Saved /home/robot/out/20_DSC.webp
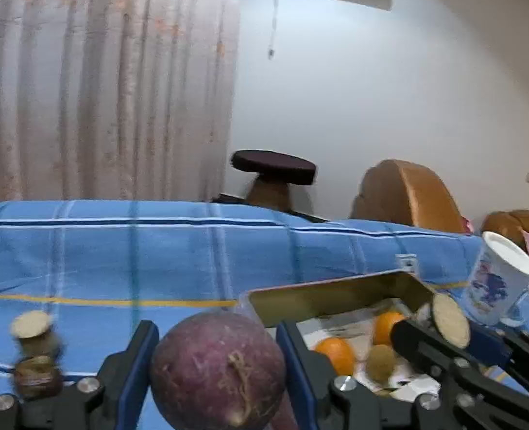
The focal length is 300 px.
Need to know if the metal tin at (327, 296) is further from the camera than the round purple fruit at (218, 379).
Yes.
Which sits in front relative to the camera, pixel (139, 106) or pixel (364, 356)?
pixel (364, 356)
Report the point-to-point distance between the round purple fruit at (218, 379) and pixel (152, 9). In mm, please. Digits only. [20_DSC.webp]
1635
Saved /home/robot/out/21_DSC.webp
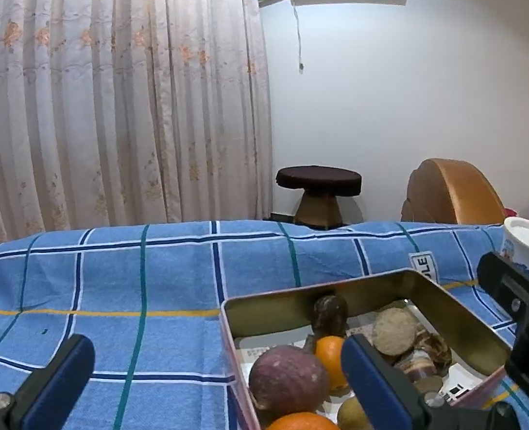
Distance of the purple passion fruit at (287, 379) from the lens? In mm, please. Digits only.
146
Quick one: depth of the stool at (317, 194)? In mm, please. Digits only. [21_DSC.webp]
2019
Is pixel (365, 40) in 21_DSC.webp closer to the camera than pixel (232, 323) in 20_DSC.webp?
No.
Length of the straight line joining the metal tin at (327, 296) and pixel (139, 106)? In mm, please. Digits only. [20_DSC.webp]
1386
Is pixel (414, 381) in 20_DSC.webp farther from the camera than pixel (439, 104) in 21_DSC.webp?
No.
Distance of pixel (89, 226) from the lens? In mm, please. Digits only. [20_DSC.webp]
246
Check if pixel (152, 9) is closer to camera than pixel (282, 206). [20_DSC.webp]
Yes.
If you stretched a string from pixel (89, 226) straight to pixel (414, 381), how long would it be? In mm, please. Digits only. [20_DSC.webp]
327
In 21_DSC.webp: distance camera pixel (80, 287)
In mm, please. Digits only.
266
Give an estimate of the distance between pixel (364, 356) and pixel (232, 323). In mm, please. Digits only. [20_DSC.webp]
185
